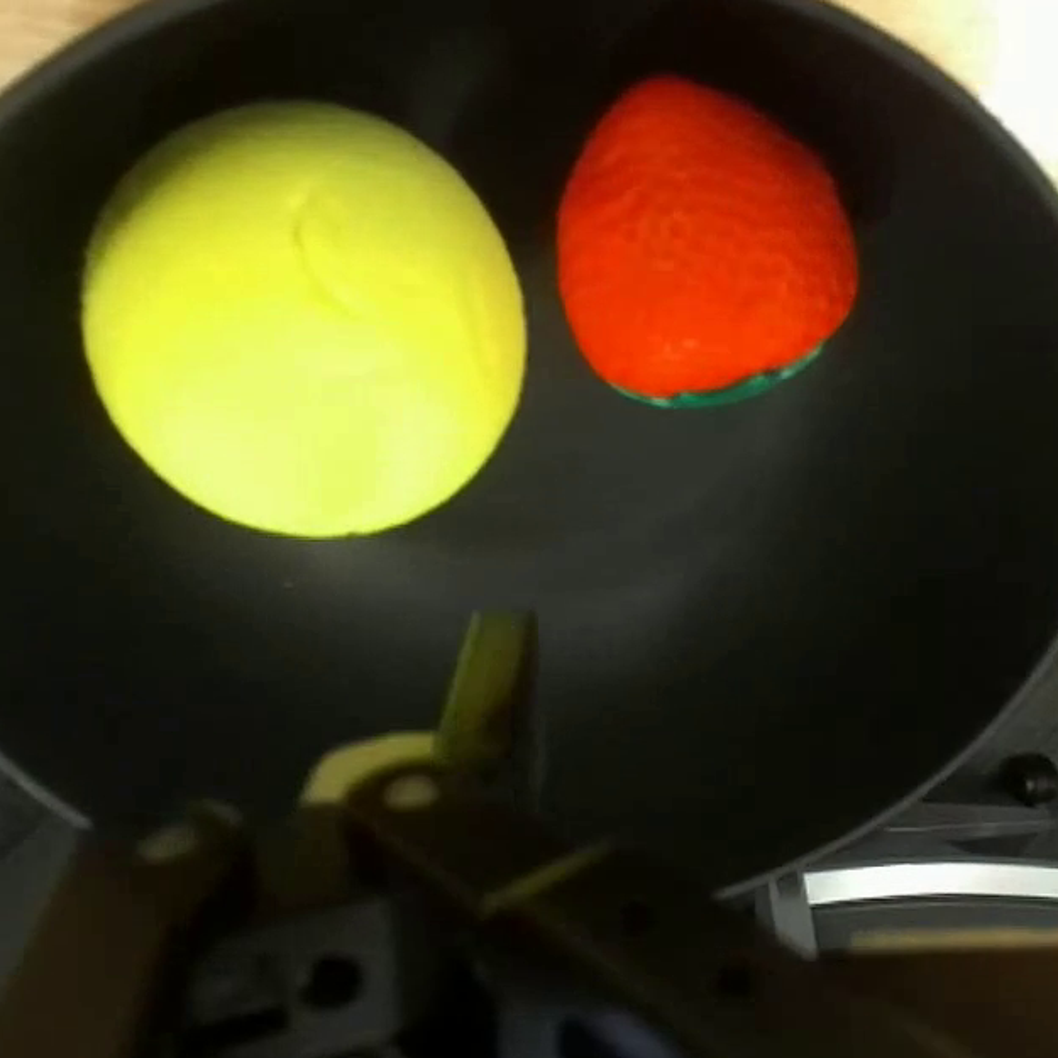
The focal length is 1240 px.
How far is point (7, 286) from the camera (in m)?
0.16
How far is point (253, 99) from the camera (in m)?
0.17
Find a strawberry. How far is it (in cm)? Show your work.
Position in the image: (703, 246)
Endpoints: (644, 81), (745, 381)
Apparent span = √((745 - 644)² + (381 - 81)²) = 317 px
True span ≈ 4.3 cm
Depth = focal length · true span / apparent span = 1240 · 4.3 / 317 = 16.8 cm
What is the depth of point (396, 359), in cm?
15.1
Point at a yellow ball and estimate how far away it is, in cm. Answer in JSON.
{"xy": [305, 320], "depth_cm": 14.5}
